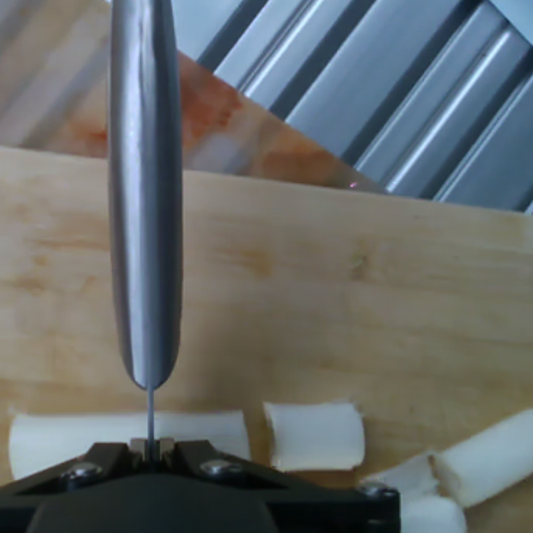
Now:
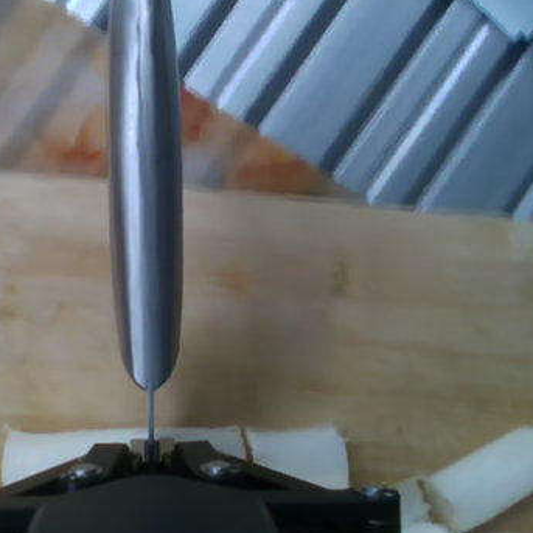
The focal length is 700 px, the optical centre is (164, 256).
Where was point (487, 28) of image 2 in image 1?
[508, 34]
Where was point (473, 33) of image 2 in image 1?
[495, 37]
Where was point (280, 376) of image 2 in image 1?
[298, 357]
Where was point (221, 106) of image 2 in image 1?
[249, 96]
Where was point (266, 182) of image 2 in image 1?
[290, 169]
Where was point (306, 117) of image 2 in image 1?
[331, 107]
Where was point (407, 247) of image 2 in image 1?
[426, 237]
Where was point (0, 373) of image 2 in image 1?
[27, 344]
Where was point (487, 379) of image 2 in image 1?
[497, 367]
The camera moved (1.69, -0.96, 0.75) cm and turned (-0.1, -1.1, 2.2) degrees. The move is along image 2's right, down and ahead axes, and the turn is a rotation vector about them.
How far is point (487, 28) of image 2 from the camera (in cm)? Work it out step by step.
Same point in image 1: (508, 34)
Lens distortion: small
With the camera's turn undone = (508, 34) rotated by (0.1, 1.1, -2.2) degrees = (516, 17)
Disparity in x = 516 - 487 = 29 px
Pixels from centre = 516 - 164 = 352 px
Depth = (focal length * move right - pixels from centre * move ahead) / disparity = (700 * 1.69 - 352 * 0.75) / 29 = (1183 - 264) / 29 = 919 / 29 = 31.7 cm
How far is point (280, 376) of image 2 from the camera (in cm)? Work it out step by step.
Same point in image 1: (298, 357)
Lens distortion: small
With the camera's turn undone = (298, 357) rotated by (0.1, 1.1, -2.2) degrees = (316, 351)
Disparity in x = 316 - 280 = 36 px
Pixels from centre = 316 - 164 = 152 px
Depth = (focal length * move right - pixels from centre * move ahead) / disparity = (700 * 1.69 - 152 * 0.75) / 36 = (1183 - 114) / 36 = 1069 / 36 = 29.7 cm
